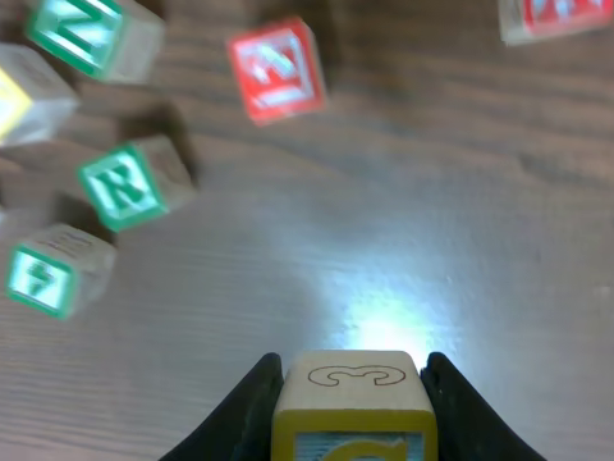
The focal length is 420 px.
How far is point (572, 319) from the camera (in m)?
0.21
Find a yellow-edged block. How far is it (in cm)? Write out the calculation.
Position in the image: (353, 414)
Endpoints: (276, 405), (430, 405)
Apparent size = 430 - 276 = 154 px
Actual size ≈ 2.6 cm
Depth = focal length × actual size / apparent size = 420 × 2.6 / 154 = 7.1 cm
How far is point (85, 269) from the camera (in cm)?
19.3
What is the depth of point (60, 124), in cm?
19.6
